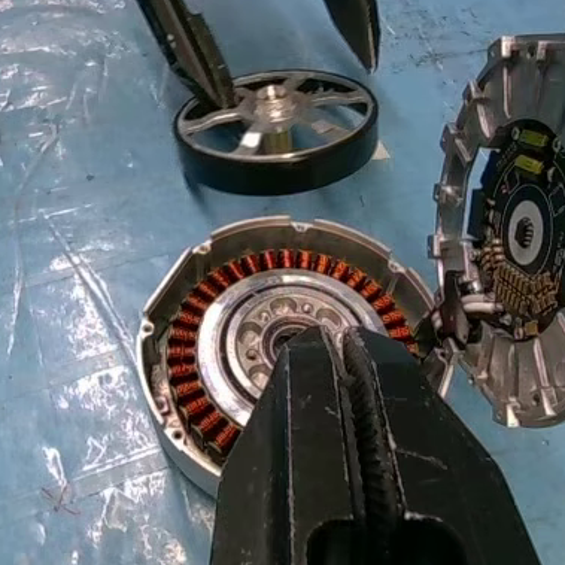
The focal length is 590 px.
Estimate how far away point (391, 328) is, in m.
0.190
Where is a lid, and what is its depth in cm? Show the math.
Location: (541, 242)
Edges: (544, 35), (544, 424)
Size in pixels = 424 - 35 = 389 px
Real size: about 8.5 cm
Distance = focal length * real size / size in pixels = 590 * 8.5 / 389 = 12.9 cm
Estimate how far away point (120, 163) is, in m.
0.249
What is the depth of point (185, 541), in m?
0.171
